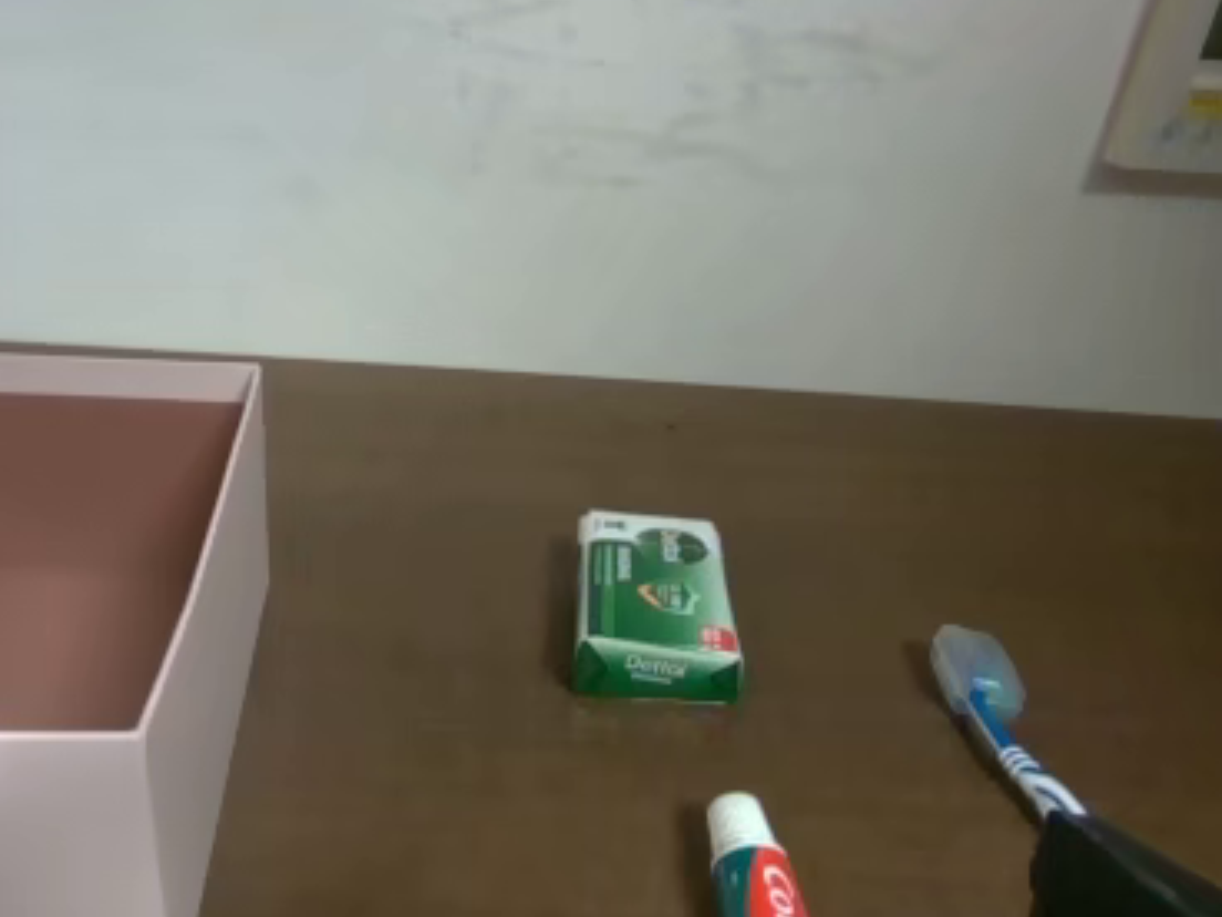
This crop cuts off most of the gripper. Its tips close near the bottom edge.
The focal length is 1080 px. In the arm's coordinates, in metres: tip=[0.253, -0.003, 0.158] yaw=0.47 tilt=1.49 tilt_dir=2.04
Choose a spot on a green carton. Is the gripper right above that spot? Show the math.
Green carton: pixel (659, 652)
Spot straight below the gripper: below the image
Offset right in the image ≈ 0.074 m
Offset up in the image ≈ 0.227 m
Image right, in the arm's axes = (cos(yaw), sin(yaw)) = (cos(0.47), sin(0.47)) = (0.892, 0.453)
Image up, in the arm's axes = (-sin(yaw), cos(yaw)) = (-0.453, 0.892)
Move = offset right × image right + offset up × image up = 0.074 × (0.892, 0.453) + 0.227 × (-0.453, 0.892) = (-0.037, 0.236) m
Goal = tip + move = (0.253, -0.003) + (-0.037, 0.236) = (0.216, 0.233) m
Length of the move = √((-0.037)² + 0.236²) = 0.239 m
Lined up (within 0.02 m)? 0.239 ≥ 0.02, so no
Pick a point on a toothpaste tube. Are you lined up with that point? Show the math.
Toothpaste tube: pixel (755, 868)
Spot straight below the gripper: below the image
Offset right in the image ≈ 0.086 m
Offset up in the image ≈ 0.137 m
Image right, in the arm's axes = (cos(yaw), sin(yaw)) = (cos(0.47), sin(0.47)) = (0.892, 0.453)
Image up, in the arm's axes = (-sin(yaw), cos(yaw)) = (-0.453, 0.892)
Move = offset right × image right + offset up × image up = 0.086 × (0.892, 0.453) + 0.137 × (-0.453, 0.892) = (0.015, 0.161) m
Goal = tip + move = (0.253, -0.003) + (0.015, 0.161) = (0.268, 0.158) m
Length of the move = √(0.015² + 0.161²) = 0.162 m
Lined up (within 0.02 m)? 0.162 ≥ 0.02, so no
